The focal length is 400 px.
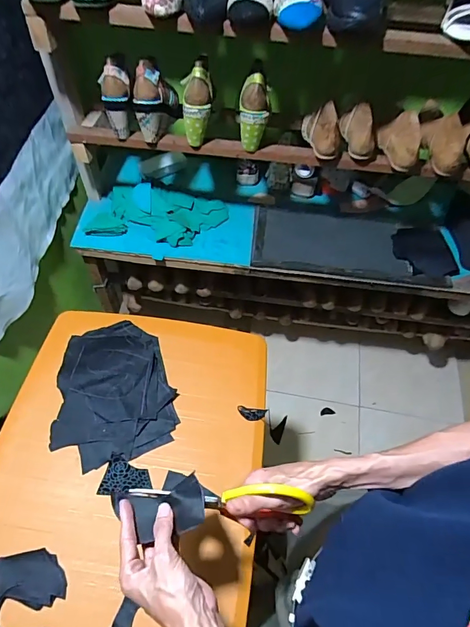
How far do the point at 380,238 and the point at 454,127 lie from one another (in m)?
0.317

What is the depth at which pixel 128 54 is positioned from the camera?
0.942m

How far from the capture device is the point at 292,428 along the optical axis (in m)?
1.500

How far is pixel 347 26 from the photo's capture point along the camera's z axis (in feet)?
2.597

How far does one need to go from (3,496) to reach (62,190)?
898 mm

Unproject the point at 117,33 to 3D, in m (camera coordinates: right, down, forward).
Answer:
(-0.244, -0.546, 0.862)

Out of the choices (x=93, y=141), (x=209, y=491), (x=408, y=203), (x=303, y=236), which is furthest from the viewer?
(x=408, y=203)

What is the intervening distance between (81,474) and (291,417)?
100.9 centimetres

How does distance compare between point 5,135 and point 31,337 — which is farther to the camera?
point 31,337

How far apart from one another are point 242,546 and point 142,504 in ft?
0.813

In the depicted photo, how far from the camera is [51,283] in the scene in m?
1.267

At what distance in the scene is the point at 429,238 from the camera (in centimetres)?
122.4

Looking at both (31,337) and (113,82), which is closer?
(113,82)

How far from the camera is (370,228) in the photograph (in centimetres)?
123.0

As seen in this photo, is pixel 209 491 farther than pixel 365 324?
No

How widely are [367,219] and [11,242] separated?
38.76 inches

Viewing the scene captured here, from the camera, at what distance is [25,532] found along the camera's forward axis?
1.953ft

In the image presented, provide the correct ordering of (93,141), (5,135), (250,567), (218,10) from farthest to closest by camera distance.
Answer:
(93,141) → (5,135) → (218,10) → (250,567)

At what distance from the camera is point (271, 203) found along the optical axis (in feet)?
4.352

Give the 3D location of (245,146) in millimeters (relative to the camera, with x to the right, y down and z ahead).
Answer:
(16, -378, 1002)

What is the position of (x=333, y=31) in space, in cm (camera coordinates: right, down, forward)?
(17.4, -50.2, 81.4)

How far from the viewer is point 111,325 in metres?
0.856

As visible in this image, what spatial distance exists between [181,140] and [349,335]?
44.80 inches
